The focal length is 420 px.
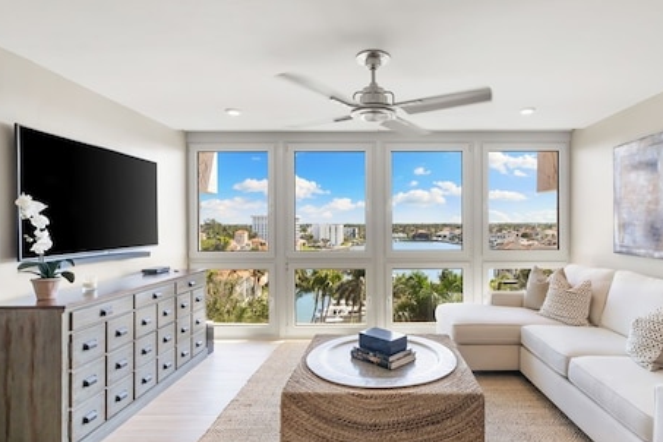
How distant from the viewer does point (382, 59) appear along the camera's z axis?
2.60 metres

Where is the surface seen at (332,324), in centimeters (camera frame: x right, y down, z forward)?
(4, 123, 495)

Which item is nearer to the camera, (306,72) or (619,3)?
(619,3)

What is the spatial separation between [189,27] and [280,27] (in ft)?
1.61

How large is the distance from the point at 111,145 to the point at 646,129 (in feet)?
15.1

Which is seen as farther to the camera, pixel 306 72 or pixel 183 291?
pixel 183 291

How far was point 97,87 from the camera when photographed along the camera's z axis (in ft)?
11.4

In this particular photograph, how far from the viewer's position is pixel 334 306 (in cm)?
495

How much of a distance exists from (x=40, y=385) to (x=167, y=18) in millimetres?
2106

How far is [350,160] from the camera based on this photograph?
492cm

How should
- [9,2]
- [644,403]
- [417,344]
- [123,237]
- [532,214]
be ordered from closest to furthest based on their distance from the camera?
1. [644,403]
2. [9,2]
3. [417,344]
4. [123,237]
5. [532,214]

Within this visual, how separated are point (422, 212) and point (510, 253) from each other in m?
1.14

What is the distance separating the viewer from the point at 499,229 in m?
4.72

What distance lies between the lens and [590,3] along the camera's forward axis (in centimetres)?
193

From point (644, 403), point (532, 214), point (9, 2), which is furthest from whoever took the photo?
point (532, 214)

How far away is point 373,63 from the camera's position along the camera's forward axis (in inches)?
103

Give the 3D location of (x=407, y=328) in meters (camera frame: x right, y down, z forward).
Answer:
(0.91, 1.26, 4.79)

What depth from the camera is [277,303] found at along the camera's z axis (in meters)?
4.98

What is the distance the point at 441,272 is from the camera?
4815 mm

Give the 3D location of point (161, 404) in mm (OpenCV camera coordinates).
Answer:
(-1243, 1374, 3259)

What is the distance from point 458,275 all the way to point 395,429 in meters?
2.97

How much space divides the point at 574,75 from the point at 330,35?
1.82 metres

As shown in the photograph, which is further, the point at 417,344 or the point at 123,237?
the point at 123,237
